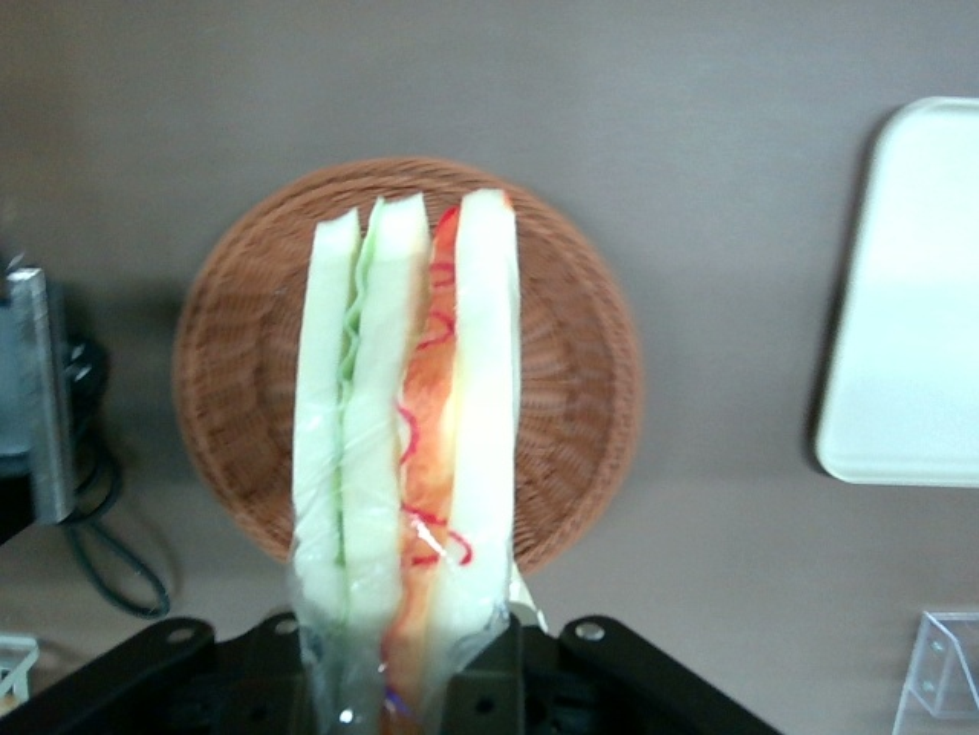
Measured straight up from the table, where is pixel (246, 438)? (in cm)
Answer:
3.0 centimeters.
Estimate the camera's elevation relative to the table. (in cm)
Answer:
41.1 centimeters.
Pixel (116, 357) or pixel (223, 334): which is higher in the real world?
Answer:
Pixel (223, 334).
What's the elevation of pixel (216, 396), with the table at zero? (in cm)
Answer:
4.1 centimeters.
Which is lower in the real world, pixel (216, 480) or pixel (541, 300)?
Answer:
Pixel (541, 300).
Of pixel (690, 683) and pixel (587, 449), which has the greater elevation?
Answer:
Pixel (690, 683).
